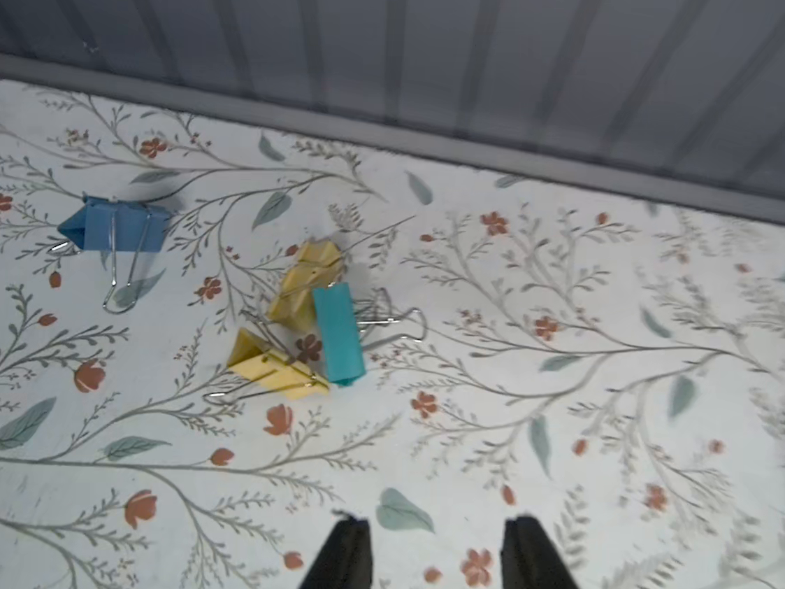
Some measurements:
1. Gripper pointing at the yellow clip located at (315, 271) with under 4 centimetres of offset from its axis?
no
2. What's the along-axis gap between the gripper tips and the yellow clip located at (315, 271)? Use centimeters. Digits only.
18.2
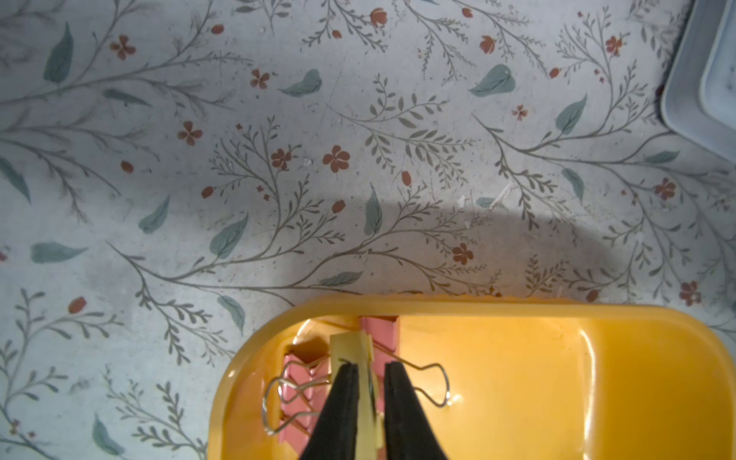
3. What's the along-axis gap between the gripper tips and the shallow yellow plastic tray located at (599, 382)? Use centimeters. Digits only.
5.2
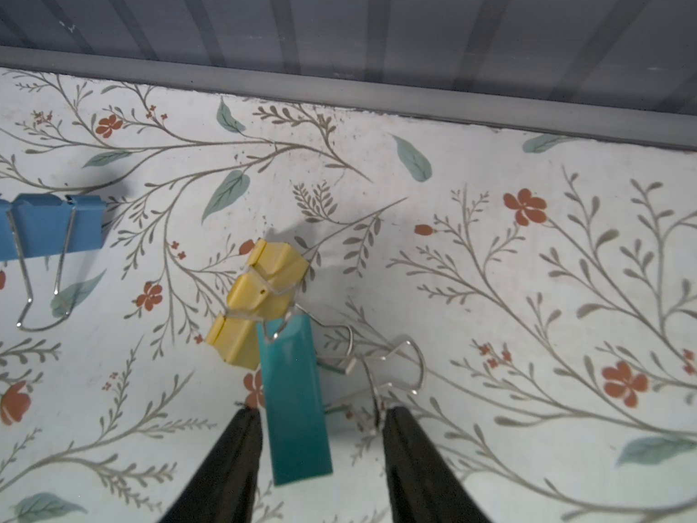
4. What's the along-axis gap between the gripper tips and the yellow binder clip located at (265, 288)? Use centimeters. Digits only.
4.2
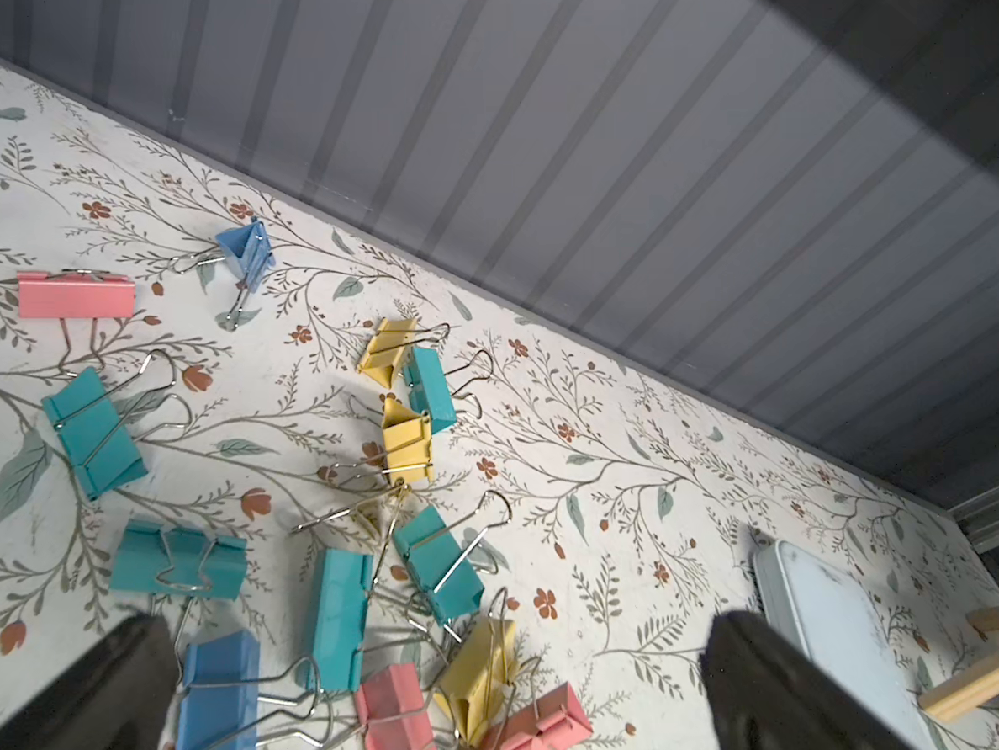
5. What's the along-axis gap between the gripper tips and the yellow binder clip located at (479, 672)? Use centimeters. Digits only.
10.1
